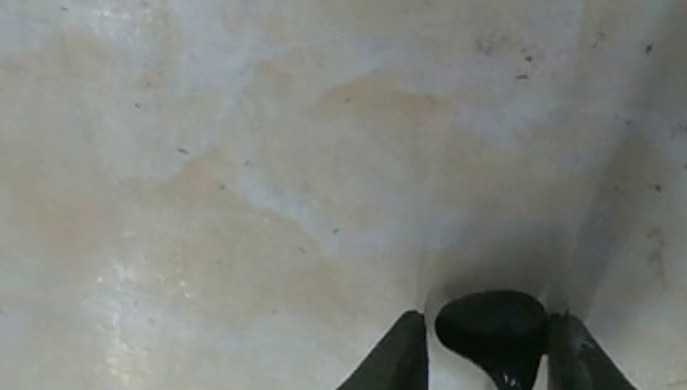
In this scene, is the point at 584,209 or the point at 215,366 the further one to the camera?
the point at 215,366

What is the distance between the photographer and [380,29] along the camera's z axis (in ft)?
0.424

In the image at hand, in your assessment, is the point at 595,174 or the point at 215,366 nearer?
the point at 595,174

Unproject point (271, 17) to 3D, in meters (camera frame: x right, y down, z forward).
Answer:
(-0.010, -0.026, 0.133)

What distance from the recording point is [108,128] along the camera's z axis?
0.150 metres

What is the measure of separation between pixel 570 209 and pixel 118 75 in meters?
0.074

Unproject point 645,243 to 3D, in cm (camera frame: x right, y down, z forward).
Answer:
(4.8, 0.8, 13.4)

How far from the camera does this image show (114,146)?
0.152m

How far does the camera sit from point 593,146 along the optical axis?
12.9 cm

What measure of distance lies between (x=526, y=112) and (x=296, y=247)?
0.047 metres

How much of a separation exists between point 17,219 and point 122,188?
2.2 centimetres

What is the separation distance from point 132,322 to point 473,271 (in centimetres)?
6.6

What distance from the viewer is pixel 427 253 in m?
0.146

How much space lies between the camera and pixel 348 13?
0.425 ft

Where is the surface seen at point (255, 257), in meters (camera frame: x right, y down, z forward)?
(-0.014, 0.011, 0.156)

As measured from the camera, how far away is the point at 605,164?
0.130m

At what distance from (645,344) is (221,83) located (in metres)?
0.082

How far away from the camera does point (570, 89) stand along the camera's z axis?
0.412ft

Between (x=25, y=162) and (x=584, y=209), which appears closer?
(x=584, y=209)

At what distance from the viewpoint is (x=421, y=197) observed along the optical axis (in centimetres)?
14.1

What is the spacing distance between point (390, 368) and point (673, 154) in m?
0.053
